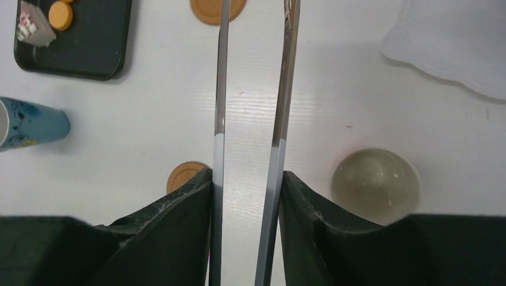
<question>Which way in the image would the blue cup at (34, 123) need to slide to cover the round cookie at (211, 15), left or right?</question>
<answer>right</answer>
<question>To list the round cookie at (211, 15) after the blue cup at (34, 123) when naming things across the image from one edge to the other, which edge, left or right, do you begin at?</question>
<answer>left</answer>
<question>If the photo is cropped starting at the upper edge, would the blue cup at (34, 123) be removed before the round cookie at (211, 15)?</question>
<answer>no</answer>
